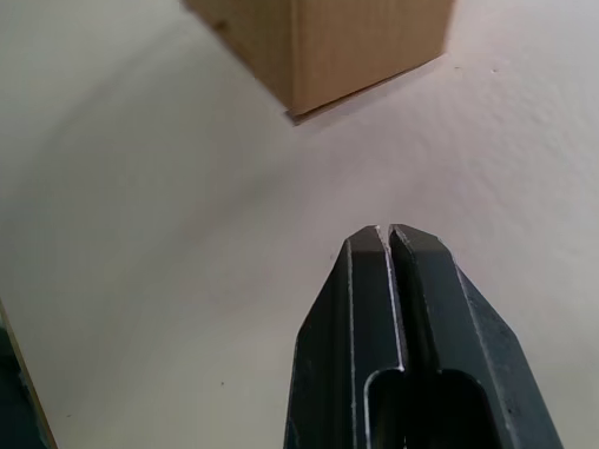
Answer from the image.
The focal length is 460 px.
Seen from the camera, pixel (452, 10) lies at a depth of 6.3 in.
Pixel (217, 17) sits 7.1 in from the camera.
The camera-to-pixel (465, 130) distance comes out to 6.2 in.
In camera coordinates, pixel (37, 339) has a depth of 6.2 in.
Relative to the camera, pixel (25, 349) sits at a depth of 6.2 in.
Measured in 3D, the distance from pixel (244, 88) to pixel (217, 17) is 1.2 in.
